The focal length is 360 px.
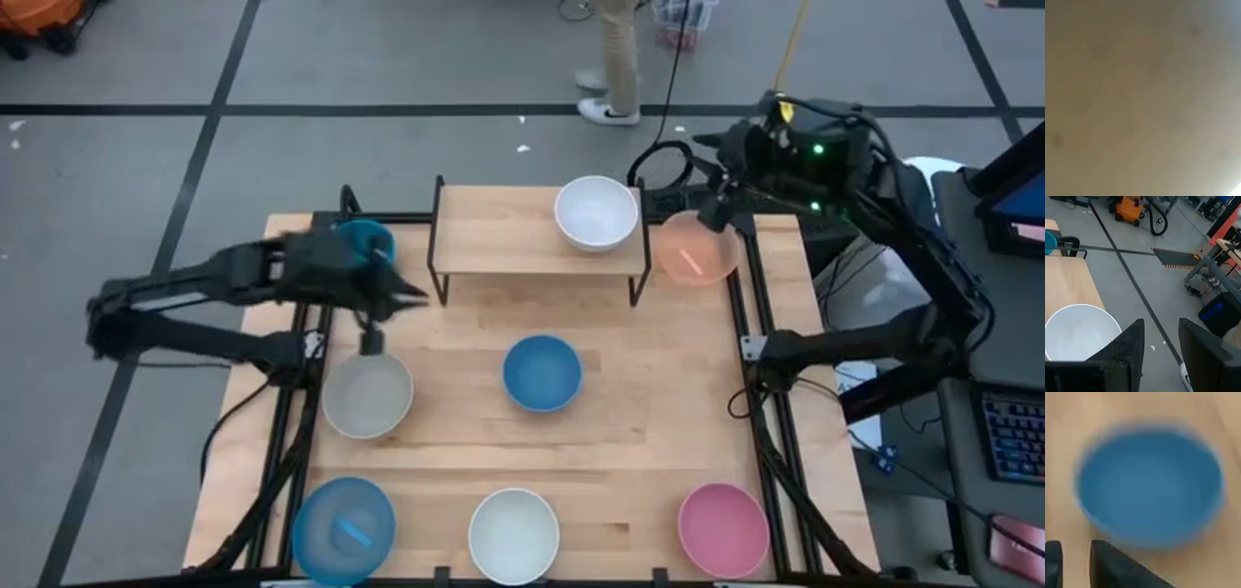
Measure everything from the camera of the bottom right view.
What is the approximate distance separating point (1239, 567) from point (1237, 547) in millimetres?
22

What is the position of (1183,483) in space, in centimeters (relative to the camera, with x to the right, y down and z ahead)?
(4.0, -0.7, 41.4)

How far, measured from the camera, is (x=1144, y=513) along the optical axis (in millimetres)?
395

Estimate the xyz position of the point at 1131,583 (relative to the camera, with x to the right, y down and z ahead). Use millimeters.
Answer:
(-3, 19, 78)

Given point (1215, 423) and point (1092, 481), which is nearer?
point (1092, 481)

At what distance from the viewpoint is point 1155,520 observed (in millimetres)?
388

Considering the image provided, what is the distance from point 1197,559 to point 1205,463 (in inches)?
3.99

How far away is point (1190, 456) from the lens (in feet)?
1.374

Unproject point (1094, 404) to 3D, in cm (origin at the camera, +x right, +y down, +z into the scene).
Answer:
(-6.9, -12.2, 51.9)

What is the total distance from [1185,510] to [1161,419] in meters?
0.162

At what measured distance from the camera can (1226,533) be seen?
422 millimetres

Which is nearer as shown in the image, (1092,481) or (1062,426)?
(1092,481)

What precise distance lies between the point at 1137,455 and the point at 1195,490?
3.27 inches

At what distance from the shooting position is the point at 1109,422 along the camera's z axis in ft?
1.647

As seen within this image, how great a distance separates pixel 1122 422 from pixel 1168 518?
6.87 inches

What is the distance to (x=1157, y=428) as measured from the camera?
1.384 ft

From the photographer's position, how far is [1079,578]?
1.287 feet

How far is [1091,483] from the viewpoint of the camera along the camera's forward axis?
390mm

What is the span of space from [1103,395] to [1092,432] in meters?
0.067

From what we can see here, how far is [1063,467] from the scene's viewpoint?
18.30 inches
